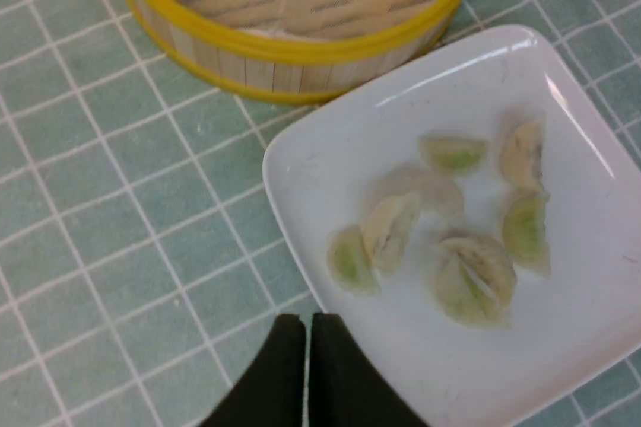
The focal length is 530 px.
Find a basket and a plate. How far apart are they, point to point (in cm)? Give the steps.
Basket: at (286, 72), depth ≈ 33.7 cm
Plate: at (474, 377), depth ≈ 34.2 cm
Gap across the image ≈ 22.7 cm
Depth gap = 34.2 - 33.7 = 0.5 cm
Straight-line distance = sqrt(gap across the image^2 + depth gap^2) = sqrt(22.7^2 + 0.5^2) = 22.7 cm
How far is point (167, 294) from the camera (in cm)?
34.5
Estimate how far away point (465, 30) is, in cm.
40.5
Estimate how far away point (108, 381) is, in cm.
33.0
